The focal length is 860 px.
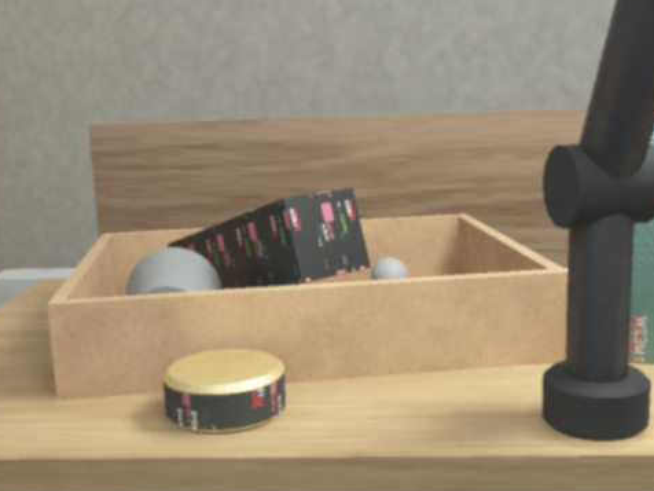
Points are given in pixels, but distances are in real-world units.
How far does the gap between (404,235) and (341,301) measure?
309mm

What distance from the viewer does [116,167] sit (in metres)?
1.27

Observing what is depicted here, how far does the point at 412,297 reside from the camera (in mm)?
662

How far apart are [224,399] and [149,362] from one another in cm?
11.0

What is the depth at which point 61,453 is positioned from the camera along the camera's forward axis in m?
0.55

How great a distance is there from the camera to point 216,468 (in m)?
0.54

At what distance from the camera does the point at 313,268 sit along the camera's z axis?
70.3 cm

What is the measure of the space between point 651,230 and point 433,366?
0.20m

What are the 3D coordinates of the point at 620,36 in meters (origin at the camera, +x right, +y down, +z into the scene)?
(0.160, -0.114, 0.468)

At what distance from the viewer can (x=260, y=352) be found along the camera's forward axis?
628mm

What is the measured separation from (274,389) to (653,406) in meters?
0.26

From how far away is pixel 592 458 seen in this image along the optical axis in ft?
1.72

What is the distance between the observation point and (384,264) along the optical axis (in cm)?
89.3

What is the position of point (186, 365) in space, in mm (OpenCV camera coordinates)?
(-100, 85, 607)
